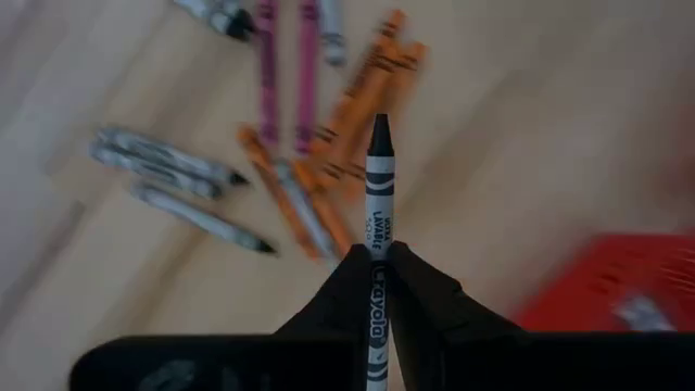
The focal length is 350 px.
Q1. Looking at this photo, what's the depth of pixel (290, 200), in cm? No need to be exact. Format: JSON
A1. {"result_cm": 19}

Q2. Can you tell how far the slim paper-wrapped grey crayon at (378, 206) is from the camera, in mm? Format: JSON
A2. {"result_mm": 99}

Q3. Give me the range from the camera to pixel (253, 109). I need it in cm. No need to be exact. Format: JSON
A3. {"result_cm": 19}

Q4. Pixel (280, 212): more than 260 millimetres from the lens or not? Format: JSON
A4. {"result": false}

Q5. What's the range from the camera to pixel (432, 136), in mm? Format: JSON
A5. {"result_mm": 188}

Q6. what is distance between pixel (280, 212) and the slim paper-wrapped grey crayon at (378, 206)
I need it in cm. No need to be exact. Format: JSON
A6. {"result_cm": 11}

